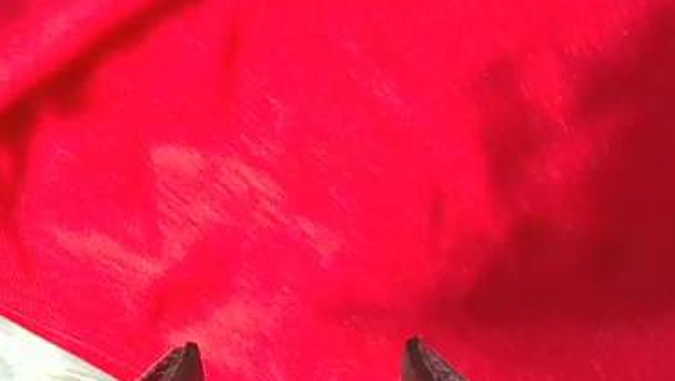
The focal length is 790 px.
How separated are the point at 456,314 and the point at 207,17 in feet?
0.258

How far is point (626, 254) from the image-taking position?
14.3 cm

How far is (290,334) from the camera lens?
17.6 cm

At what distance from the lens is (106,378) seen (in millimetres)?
205

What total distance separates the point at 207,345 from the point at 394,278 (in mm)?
53

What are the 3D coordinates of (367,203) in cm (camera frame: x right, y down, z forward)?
(0.6, 0.3, 16.1)

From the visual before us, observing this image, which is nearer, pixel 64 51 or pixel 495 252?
pixel 495 252

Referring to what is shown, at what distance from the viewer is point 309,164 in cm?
16.4

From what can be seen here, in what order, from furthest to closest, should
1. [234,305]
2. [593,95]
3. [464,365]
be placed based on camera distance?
[234,305] → [464,365] → [593,95]

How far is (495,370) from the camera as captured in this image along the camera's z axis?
0.157m

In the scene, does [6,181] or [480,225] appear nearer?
[480,225]

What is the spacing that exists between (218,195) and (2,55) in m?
0.060

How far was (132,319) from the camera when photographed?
0.638 ft

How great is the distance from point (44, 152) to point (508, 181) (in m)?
0.112

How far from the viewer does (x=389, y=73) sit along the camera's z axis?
0.500ft

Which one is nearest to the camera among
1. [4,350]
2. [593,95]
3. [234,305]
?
[593,95]

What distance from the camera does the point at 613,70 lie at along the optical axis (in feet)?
0.446

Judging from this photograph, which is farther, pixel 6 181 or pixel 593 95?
pixel 6 181

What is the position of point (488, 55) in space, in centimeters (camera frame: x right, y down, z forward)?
(2.7, -2.4, 14.4)

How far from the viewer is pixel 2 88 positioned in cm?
18.7

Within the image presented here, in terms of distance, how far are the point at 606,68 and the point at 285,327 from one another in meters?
0.086

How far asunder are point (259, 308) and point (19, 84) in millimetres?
77

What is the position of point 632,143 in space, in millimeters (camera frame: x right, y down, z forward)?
(50, -8, 138)
